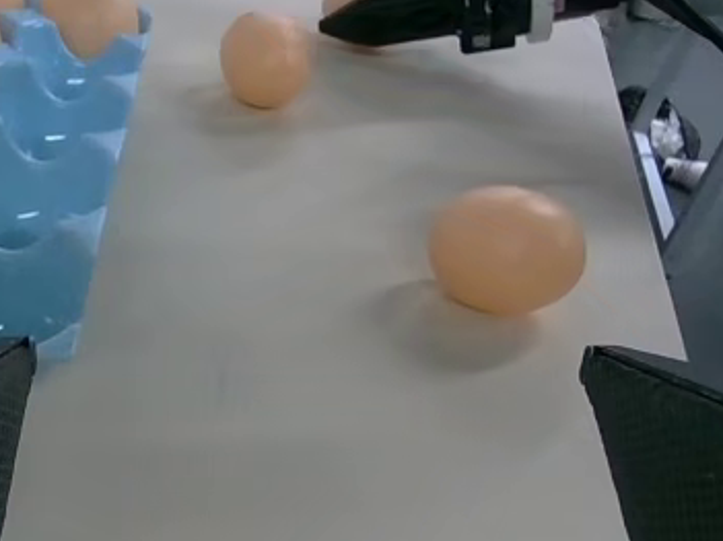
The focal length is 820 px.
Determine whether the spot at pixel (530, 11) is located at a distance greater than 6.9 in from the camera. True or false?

true

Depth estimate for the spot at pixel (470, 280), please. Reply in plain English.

I'd estimate 9.2 in.

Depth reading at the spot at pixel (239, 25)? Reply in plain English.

Somewhere near 12.6 in.

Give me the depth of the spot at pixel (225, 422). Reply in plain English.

Depth: 7.5 in.

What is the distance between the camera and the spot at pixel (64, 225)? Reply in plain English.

Approximately 7.0 in.

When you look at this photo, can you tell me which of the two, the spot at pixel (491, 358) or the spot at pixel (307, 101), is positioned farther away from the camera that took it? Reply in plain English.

The spot at pixel (307, 101) is further.

